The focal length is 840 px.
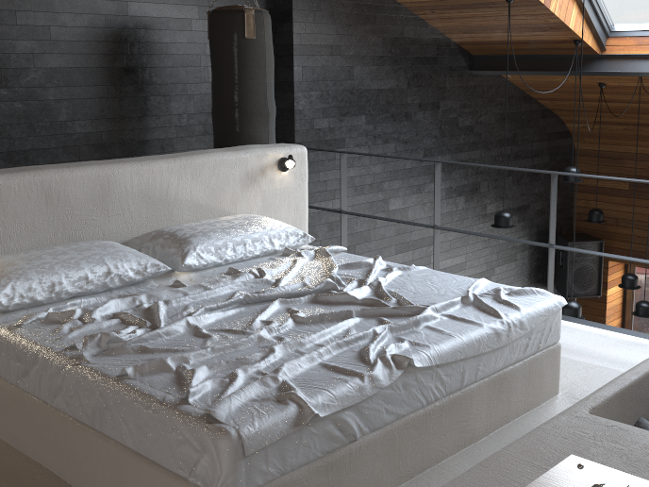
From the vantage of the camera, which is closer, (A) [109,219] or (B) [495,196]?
(A) [109,219]

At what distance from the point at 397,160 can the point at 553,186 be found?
260cm

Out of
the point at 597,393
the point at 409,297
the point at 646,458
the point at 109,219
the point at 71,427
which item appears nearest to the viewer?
the point at 646,458

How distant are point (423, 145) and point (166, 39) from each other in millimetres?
2874

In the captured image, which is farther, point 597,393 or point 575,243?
point 575,243

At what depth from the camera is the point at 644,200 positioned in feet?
31.2

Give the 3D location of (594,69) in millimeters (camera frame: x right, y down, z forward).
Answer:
(2436, -1569, 7360)

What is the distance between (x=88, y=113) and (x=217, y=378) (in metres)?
3.51

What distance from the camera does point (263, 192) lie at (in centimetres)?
480

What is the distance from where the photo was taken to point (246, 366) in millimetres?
2678

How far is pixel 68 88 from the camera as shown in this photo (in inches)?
216

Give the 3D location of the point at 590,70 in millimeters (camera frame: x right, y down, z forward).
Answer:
(2402, -1566, 7389)

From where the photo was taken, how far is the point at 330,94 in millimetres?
6941

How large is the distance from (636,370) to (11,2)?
13.9 feet

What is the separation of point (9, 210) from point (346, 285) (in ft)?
5.02

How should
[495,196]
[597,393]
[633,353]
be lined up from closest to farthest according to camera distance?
1. [597,393]
2. [633,353]
3. [495,196]

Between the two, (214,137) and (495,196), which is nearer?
(214,137)

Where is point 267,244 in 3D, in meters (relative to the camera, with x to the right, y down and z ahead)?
(-0.29, 0.01, 4.24)

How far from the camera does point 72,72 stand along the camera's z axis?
18.0ft

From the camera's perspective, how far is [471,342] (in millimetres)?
2995

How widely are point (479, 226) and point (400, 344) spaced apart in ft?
20.0

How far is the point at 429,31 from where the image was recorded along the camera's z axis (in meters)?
7.74

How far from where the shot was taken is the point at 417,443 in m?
2.83
